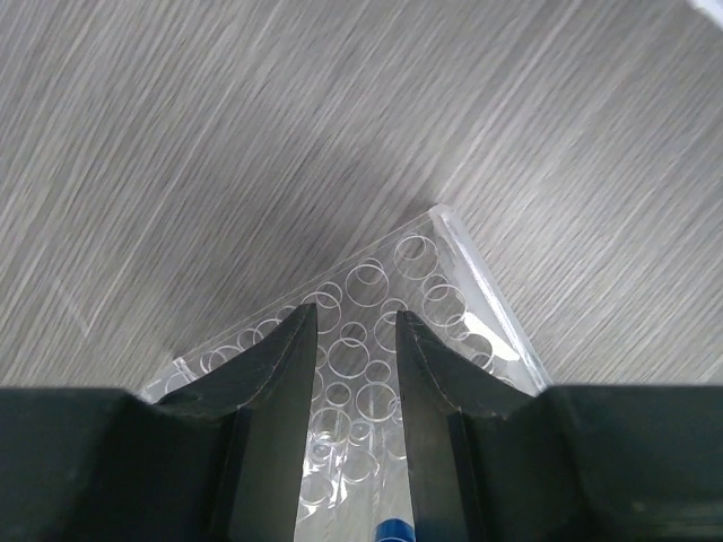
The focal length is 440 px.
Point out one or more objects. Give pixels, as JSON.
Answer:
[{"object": "blue tube cap", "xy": [390, 529]}]

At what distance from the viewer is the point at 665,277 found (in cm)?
17.7

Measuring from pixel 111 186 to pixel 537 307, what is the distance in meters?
0.180

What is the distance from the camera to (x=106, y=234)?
0.593 ft

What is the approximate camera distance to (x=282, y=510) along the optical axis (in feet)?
0.301

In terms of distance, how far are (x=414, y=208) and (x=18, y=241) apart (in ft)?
0.539

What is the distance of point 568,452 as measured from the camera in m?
0.034

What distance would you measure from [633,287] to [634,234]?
0.071 feet

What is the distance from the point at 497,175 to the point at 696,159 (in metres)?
0.078

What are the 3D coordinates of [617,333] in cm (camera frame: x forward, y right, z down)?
(18.1, 10.5, 2.6)

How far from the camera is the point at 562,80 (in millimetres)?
166

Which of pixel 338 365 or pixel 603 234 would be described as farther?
pixel 338 365

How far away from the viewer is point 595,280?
6.98 inches

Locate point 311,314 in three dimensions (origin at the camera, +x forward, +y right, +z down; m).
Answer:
(0.142, -0.017, 0.014)

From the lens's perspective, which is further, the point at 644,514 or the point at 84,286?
the point at 84,286

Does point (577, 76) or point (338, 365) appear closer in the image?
point (577, 76)

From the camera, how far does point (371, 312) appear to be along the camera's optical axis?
0.621ft

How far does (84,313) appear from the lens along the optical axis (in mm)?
187
